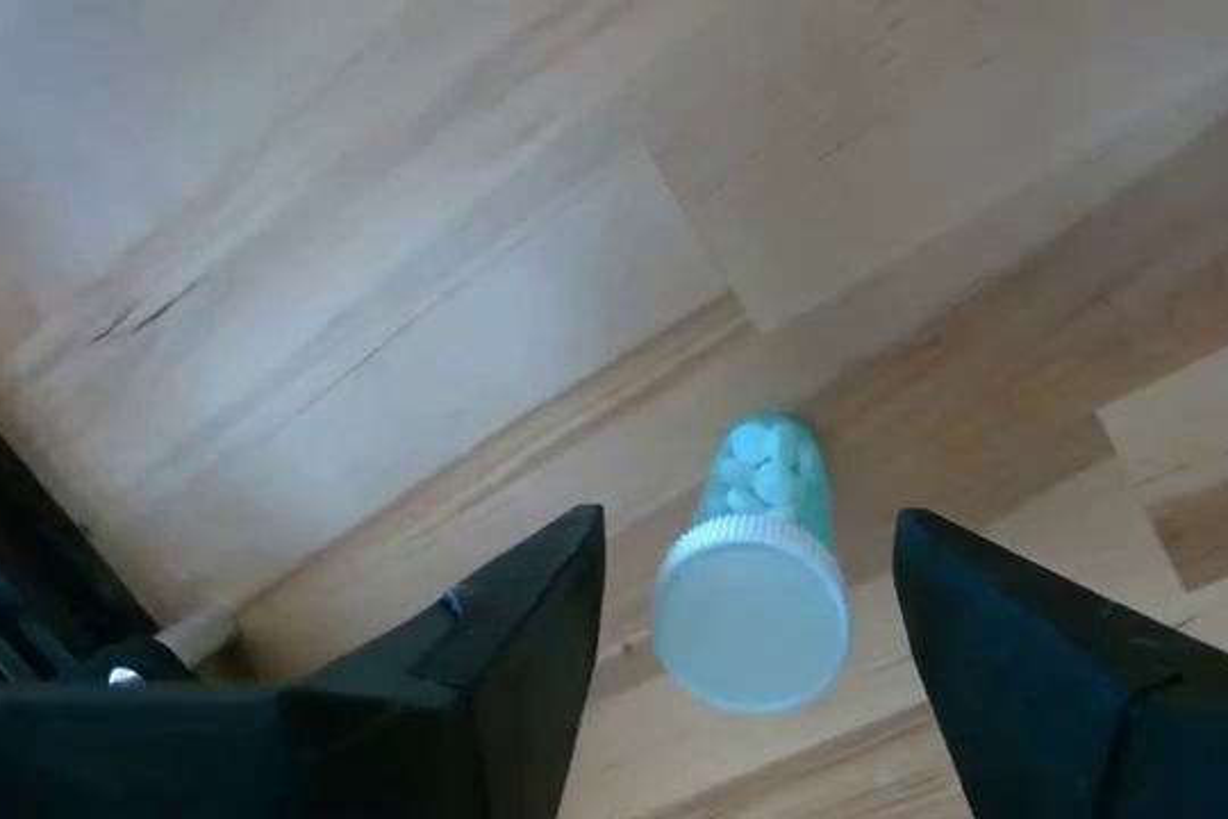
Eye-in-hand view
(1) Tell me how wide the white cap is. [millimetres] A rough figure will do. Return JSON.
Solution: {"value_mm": 24}
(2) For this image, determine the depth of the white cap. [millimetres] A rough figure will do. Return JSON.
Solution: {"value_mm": 91}
